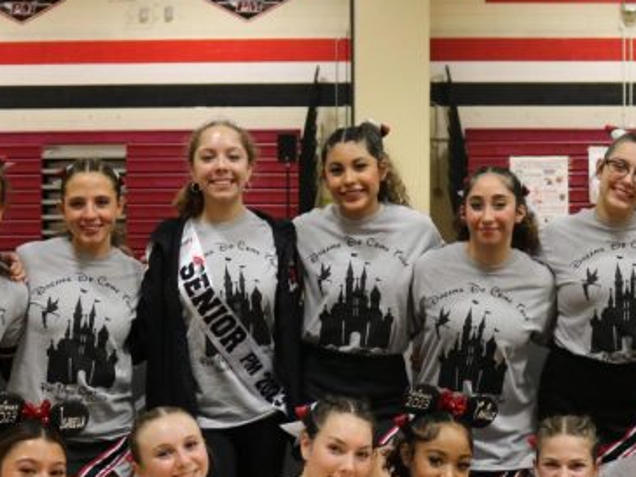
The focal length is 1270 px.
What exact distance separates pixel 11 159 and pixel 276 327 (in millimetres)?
15236

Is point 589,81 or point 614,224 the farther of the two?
point 589,81

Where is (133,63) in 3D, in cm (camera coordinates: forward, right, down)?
(1847, -265, -250)

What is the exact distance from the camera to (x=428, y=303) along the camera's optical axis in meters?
4.08

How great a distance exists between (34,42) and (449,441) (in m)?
16.1

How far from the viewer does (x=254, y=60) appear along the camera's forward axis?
18.3 m

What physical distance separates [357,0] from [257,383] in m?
13.6

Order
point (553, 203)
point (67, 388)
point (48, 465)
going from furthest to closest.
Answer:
point (553, 203), point (67, 388), point (48, 465)

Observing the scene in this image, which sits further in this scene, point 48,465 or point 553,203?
point 553,203

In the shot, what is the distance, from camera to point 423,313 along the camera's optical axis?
4099 millimetres

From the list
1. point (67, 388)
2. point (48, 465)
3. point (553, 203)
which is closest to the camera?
point (48, 465)

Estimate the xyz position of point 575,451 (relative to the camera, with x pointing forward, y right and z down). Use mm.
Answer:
(3539, 728, 602)

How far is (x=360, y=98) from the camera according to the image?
17.2 metres

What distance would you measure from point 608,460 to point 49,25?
15.7 m

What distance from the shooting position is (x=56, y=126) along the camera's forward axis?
18642mm

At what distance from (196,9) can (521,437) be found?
1506 centimetres

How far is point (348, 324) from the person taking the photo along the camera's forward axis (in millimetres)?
4146

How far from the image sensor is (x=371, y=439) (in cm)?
340

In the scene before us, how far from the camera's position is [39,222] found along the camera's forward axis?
18.7 meters

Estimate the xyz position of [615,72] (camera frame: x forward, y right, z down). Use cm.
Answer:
(1825, 427, -237)

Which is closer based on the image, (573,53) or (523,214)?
(523,214)

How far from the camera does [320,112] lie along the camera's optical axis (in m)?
18.3

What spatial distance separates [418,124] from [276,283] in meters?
13.3
